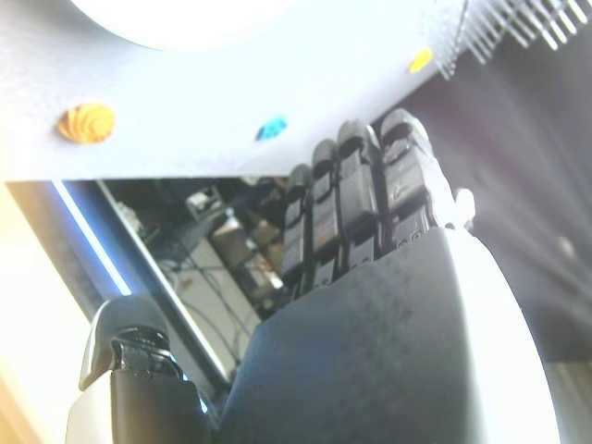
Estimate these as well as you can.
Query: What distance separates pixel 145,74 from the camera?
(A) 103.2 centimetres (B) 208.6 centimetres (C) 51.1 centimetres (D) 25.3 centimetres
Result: (D) 25.3 centimetres
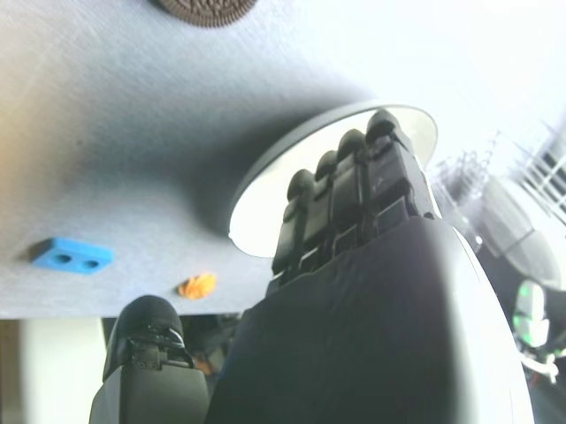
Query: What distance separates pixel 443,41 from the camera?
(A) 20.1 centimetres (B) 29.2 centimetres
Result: (A) 20.1 centimetres
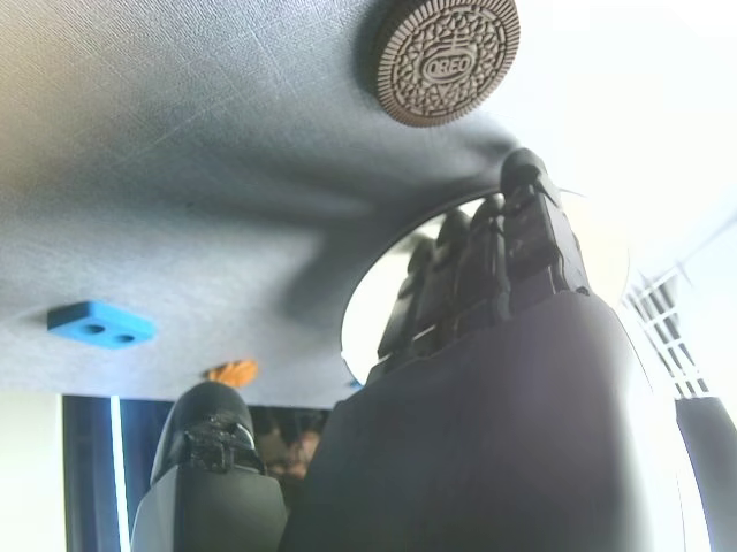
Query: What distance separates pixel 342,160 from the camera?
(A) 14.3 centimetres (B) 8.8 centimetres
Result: (A) 14.3 centimetres
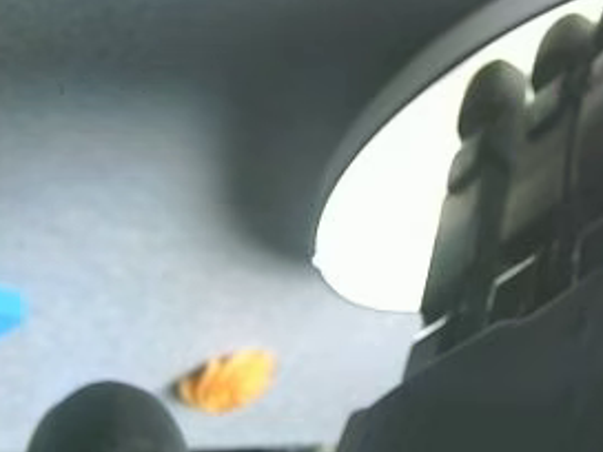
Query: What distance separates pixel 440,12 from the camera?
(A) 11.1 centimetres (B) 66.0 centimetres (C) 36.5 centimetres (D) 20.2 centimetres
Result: (D) 20.2 centimetres
